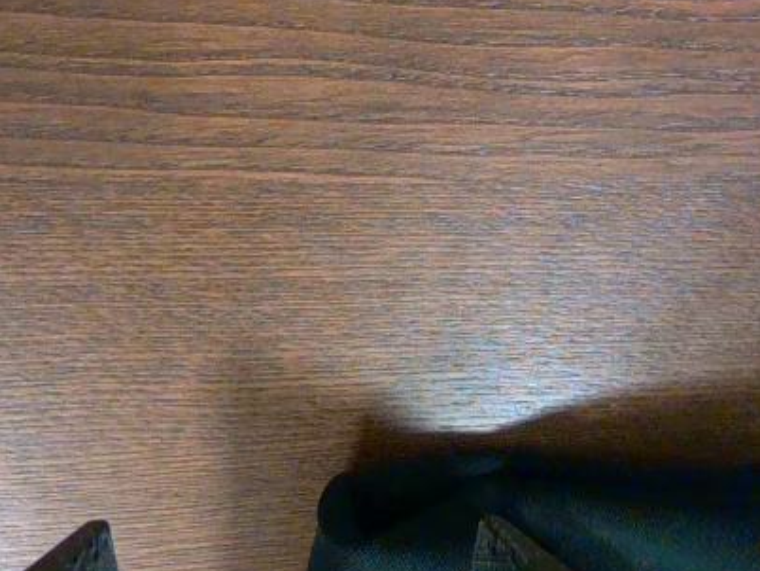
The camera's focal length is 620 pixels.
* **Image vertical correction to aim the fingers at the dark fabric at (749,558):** down
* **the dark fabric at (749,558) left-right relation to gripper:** right
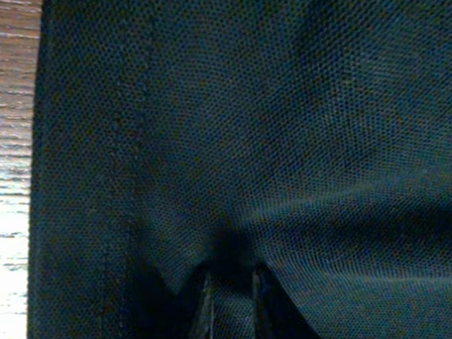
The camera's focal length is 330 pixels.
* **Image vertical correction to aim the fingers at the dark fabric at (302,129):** up
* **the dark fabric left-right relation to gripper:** right
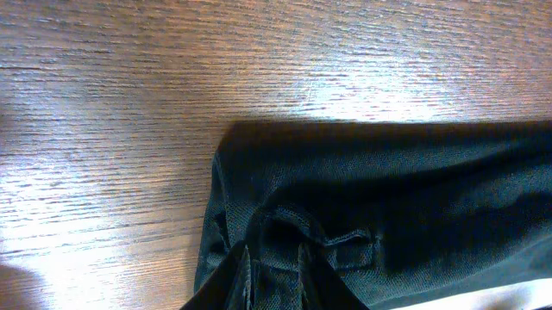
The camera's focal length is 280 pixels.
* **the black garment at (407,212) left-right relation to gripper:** right
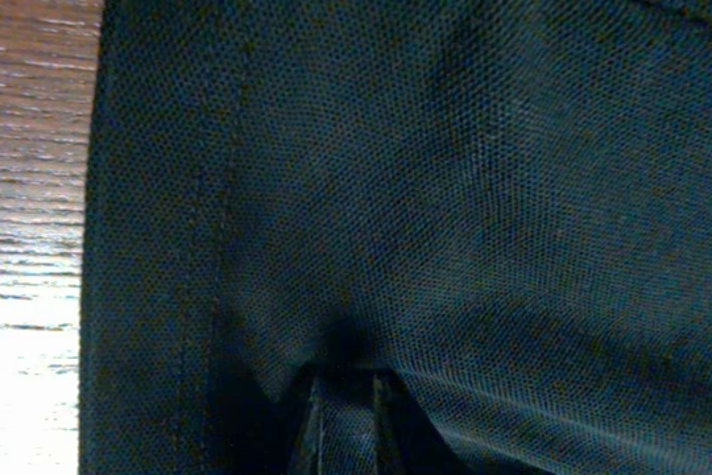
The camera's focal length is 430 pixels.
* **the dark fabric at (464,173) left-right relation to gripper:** right
